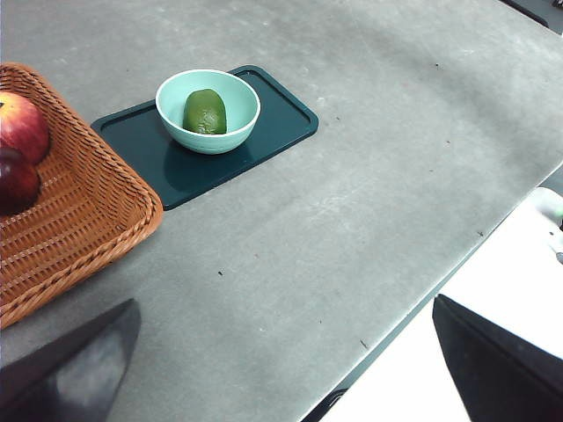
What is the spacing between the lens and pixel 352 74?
0.660 m

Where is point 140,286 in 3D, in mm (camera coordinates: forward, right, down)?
(391, -144, 73)

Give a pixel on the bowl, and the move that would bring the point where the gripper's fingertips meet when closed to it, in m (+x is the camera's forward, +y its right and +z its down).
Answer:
[209,144], offset (0.344, -0.093, -0.108)

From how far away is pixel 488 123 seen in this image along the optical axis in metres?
0.637

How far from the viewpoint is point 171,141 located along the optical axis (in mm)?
509

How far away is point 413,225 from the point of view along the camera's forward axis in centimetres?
49.1

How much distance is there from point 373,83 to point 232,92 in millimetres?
258

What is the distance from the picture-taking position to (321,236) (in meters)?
0.460

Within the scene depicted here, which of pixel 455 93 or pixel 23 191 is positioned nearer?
pixel 23 191

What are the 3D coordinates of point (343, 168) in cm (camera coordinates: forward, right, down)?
(53.1, 7.4, -5.8)

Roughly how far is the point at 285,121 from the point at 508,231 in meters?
0.326

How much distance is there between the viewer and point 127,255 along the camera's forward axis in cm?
40.8

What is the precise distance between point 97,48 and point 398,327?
568 mm

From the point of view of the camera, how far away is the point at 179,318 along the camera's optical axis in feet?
1.242

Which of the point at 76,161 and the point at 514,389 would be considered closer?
the point at 514,389

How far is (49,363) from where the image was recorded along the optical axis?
0.277 ft

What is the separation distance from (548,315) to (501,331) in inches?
16.99
